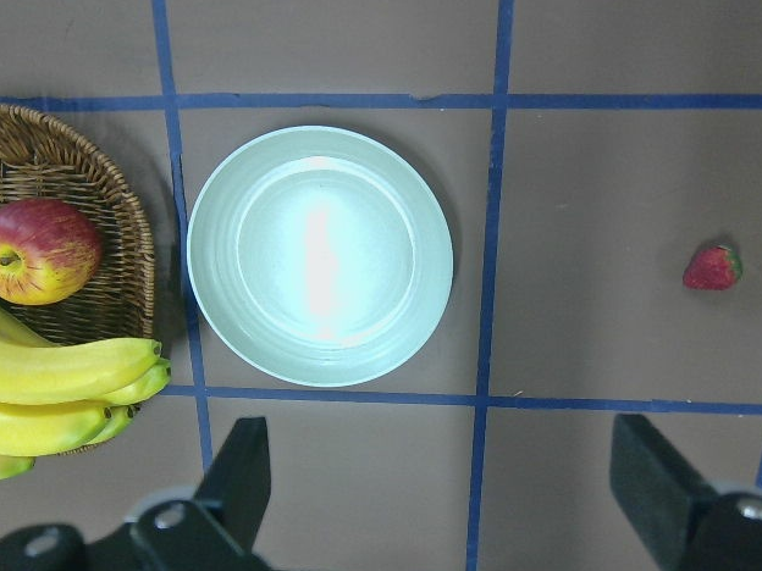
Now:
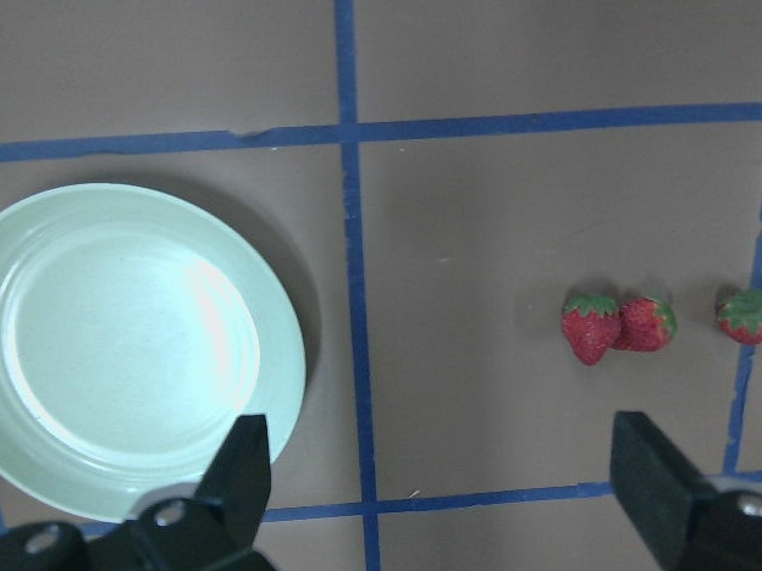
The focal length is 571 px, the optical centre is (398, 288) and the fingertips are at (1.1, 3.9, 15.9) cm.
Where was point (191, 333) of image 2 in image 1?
[368, 246]
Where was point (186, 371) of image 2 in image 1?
[362, 274]
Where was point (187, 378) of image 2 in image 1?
[362, 279]
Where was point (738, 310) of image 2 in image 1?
out of view
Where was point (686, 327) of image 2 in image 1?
[751, 272]
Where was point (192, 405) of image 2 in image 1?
[363, 301]
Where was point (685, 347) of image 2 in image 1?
[748, 290]
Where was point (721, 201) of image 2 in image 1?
out of view
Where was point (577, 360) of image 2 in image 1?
[659, 292]
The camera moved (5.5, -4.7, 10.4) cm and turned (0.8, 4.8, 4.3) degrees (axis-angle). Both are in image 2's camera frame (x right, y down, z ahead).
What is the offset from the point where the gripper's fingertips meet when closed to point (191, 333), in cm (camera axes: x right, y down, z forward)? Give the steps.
Match in image 1: (368, 246)
Lens distortion: small
With the camera's turn undone = (368, 246) rotated by (-0.8, -4.8, -4.3) degrees = (317, 258)
Parallax in x = 317 - 191 = 126 px
Pixels from centre = 317 - 398 = -81 px
Depth = (focal length · move right - pixels from centre · move ahead) / parallax = (571 · 5.5 - (-81) · 10.4) / 126 = (3140.5 - (-842.4)) / 126 = 3982.9 / 126 = 31.6 cm
Right of the camera = (x - centre x) · depth / focal length = (191 - 398) · 31.6 / 571 = -11.5 cm
Down from the camera = (y - centre y) · depth / focal length = (333 - 288) · 31.6 / 571 = 2.5 cm
Offset = (right, down, depth) - fingertips = (-11.5, 2.5, 31.6) - (1.1, 3.9, 15.9) = (-12.6, -1.4, 15.7) cm
Between the fingers? no
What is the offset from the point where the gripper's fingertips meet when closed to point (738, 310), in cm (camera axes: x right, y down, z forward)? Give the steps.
Match in image 1: out of view, so can't triangulate
Depth by eye ≈ 32.3 cm
Right of the camera = (x - centre x) · depth / focal length = (738 - 398) · 32.3 / 571 = 19.2 cm
Down from the camera = (y - centre y) · depth / focal length = (310 - 288) · 32.3 / 571 = 1.2 cm
Offset = (right, down, depth) - fingertips = (19.2, 1.2, 32.3) - (1.1, 3.9, 15.9) = (18.1, -2.7, 16.4) cm
Between the fingers? no
